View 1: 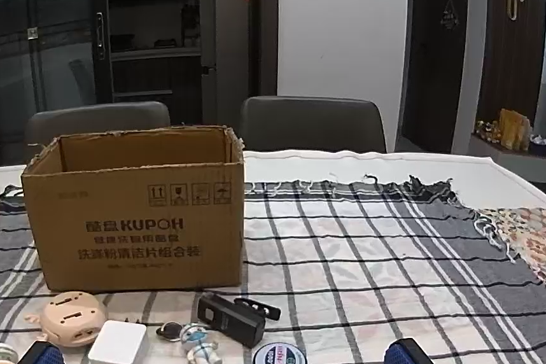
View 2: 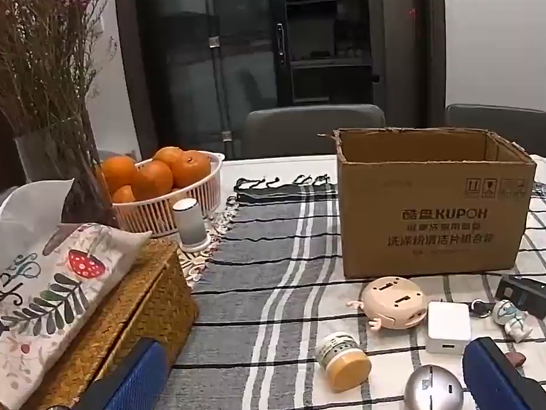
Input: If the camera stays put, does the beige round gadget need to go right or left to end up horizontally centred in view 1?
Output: Right
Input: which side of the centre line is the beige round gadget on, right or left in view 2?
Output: Right
